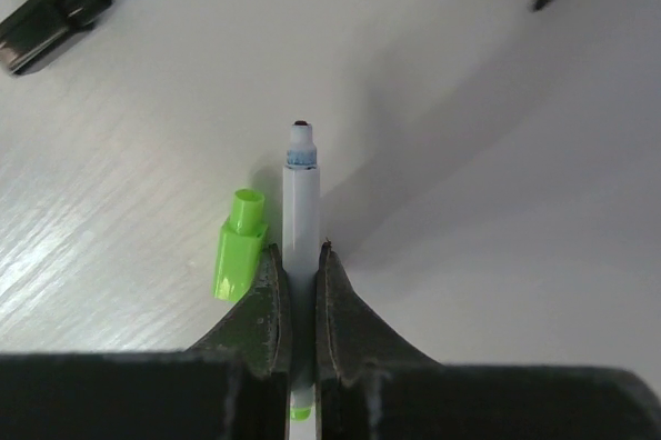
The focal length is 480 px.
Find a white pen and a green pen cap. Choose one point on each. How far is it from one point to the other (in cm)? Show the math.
White pen: pixel (301, 170), depth ≈ 11.2 cm
Green pen cap: pixel (246, 228), depth ≈ 13.8 cm
Gap across the image ≈ 2.2 cm
Depth gap = 13.8 - 11.2 = 2.6 cm
Straight-line distance = √(gap across the image² + depth gap²) = √(2.2² + 2.6²) = 3.4 cm
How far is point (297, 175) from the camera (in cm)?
11.2
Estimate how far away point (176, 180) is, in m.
0.14
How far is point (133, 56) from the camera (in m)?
0.13
